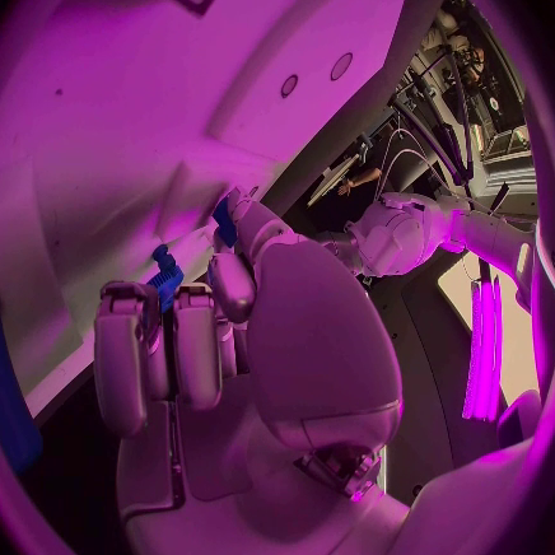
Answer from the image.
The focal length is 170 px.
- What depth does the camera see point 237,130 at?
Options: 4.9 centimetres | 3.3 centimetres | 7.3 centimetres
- 7.3 centimetres
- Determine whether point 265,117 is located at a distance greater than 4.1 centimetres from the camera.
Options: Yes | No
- Yes
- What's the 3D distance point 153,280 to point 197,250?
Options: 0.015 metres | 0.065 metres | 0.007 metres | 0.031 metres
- 0.065 metres
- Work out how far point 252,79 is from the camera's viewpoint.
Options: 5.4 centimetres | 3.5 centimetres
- 5.4 centimetres
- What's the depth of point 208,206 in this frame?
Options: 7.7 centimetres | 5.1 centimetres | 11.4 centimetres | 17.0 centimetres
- 11.4 centimetres
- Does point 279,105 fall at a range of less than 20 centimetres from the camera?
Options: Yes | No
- Yes
